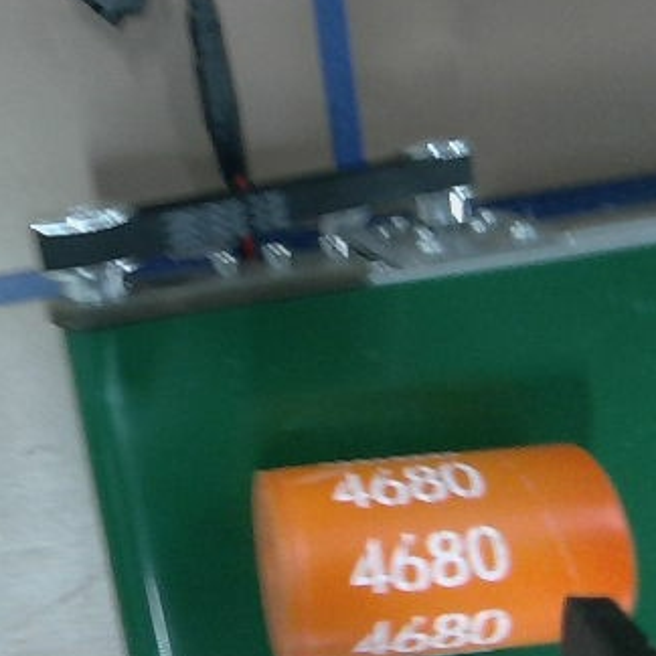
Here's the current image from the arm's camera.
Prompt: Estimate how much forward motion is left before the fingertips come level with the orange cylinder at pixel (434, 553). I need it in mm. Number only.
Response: 54

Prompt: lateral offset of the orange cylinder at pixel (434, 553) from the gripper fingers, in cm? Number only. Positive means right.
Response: 4.2

